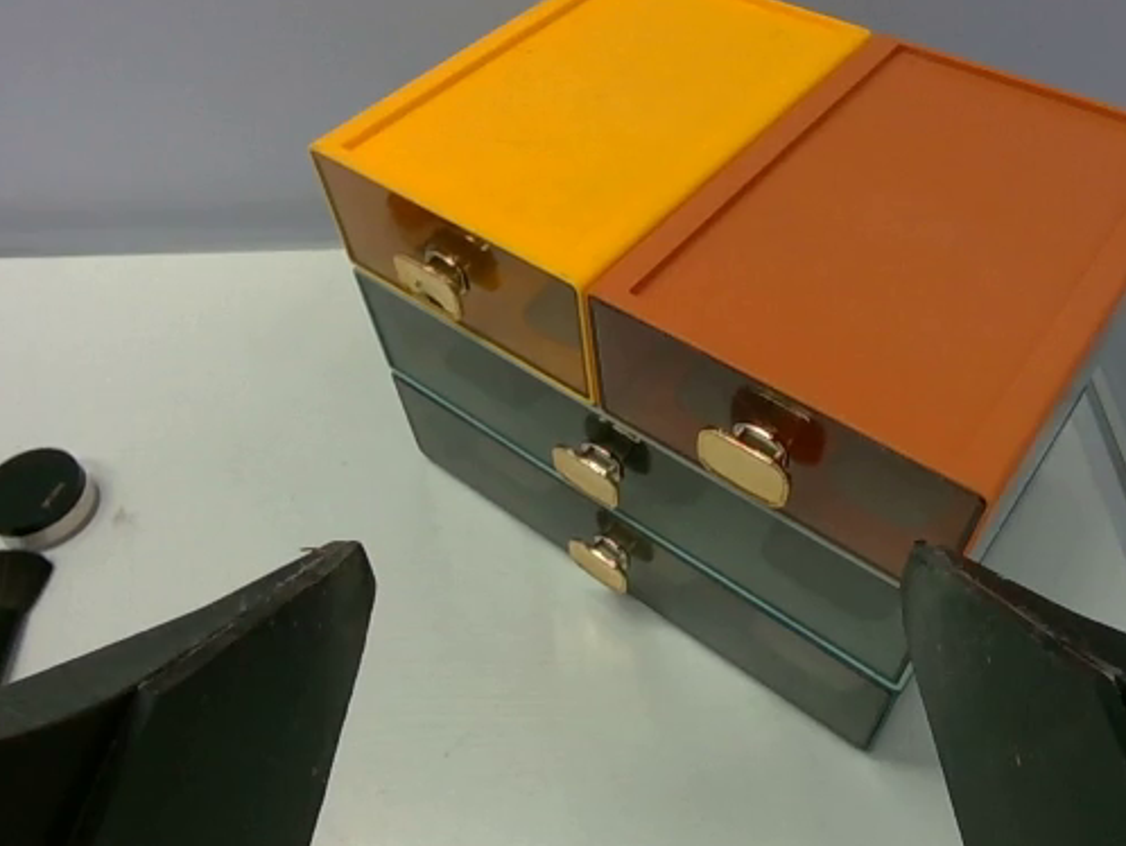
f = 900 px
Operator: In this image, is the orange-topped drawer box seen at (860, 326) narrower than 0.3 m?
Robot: Yes
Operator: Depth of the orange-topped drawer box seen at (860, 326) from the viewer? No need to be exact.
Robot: 0.32 m
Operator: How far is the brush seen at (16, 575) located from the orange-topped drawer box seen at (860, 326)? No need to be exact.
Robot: 0.50 m
